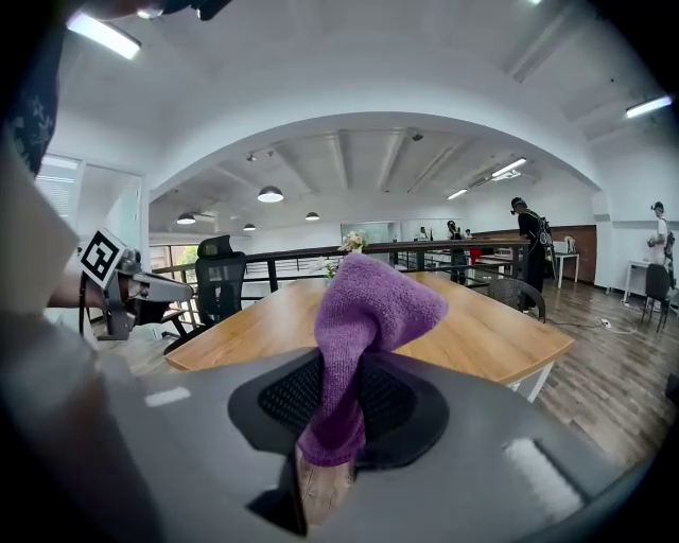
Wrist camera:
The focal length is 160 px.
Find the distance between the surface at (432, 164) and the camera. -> 148.4 inches
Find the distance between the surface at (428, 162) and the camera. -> 149.7 inches
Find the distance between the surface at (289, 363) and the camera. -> 2.8 inches
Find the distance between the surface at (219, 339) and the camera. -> 14.5 inches
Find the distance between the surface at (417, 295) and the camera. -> 3.7 inches
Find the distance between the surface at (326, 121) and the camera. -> 44.6 inches
